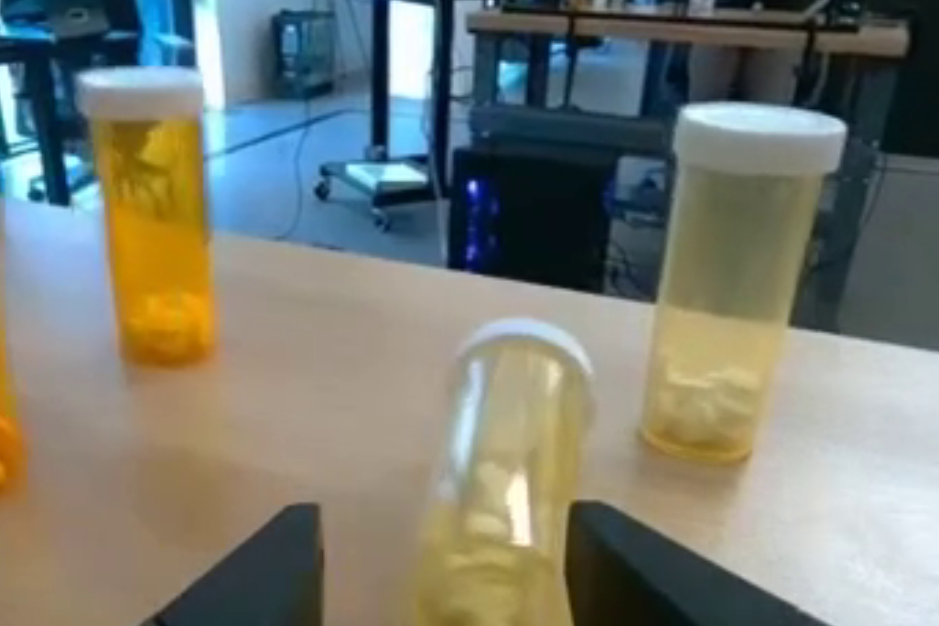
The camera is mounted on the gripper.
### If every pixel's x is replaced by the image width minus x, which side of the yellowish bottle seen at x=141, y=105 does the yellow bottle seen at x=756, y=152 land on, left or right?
left

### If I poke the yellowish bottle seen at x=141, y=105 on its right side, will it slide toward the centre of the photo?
no

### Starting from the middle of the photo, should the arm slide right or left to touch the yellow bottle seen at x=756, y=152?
right

